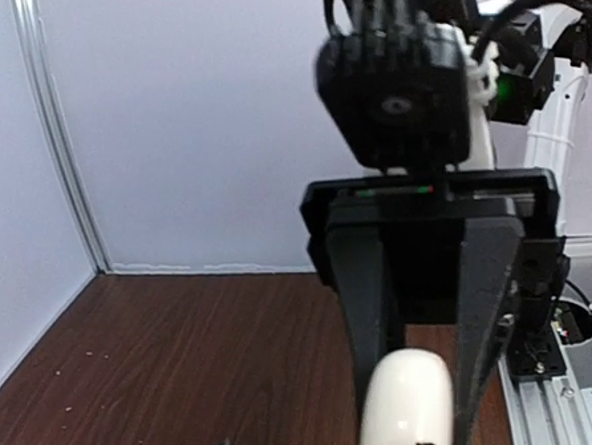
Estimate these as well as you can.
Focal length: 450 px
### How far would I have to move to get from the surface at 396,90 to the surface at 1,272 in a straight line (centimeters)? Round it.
Around 75cm

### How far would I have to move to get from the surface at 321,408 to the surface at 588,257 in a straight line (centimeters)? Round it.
Around 49cm

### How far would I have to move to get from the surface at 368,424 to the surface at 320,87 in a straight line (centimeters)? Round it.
Around 8cm

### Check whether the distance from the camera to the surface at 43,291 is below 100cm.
Yep

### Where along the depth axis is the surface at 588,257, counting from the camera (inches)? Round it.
Around 24in

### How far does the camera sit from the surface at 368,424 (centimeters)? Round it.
Around 10cm

